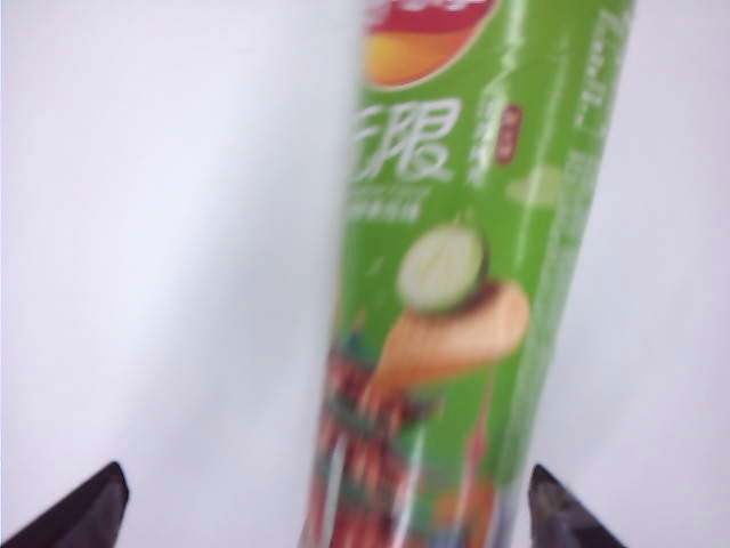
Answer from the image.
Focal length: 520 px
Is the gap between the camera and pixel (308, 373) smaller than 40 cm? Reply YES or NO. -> YES
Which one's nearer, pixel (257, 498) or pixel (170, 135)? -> Pixel (170, 135) is closer to the camera.
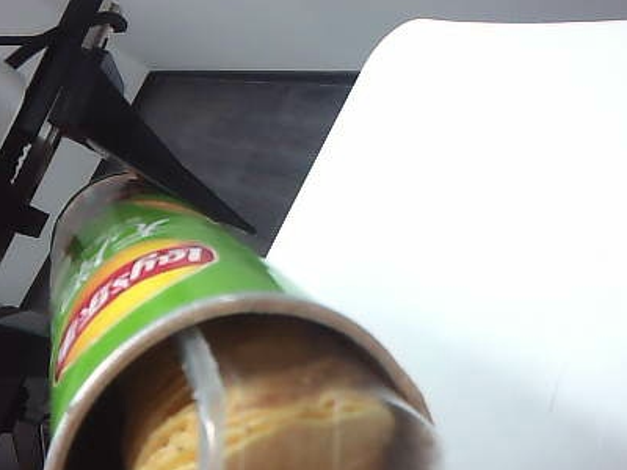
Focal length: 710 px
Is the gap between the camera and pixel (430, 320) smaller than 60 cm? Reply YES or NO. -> YES
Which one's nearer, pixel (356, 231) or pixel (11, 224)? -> Pixel (11, 224) is closer to the camera.
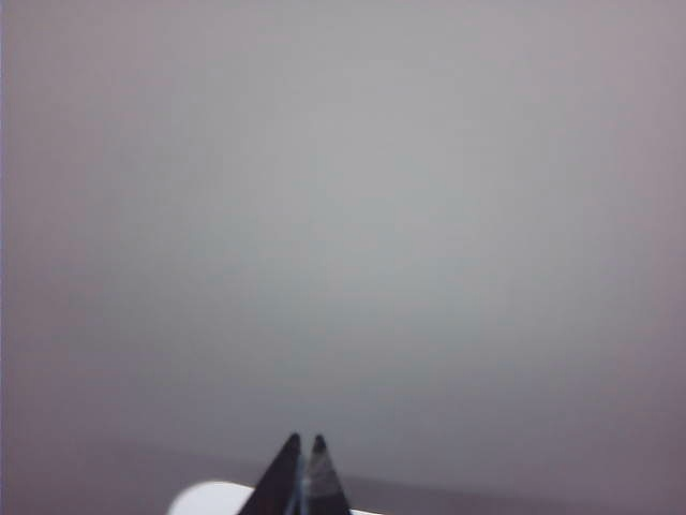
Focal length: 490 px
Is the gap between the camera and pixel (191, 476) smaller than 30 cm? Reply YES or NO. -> NO
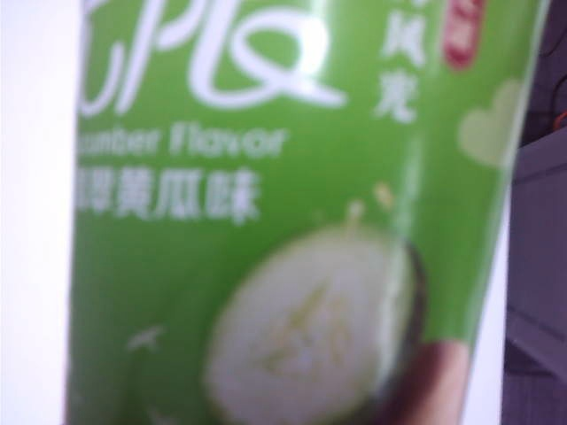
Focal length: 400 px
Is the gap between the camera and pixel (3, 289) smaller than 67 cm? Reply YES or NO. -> YES
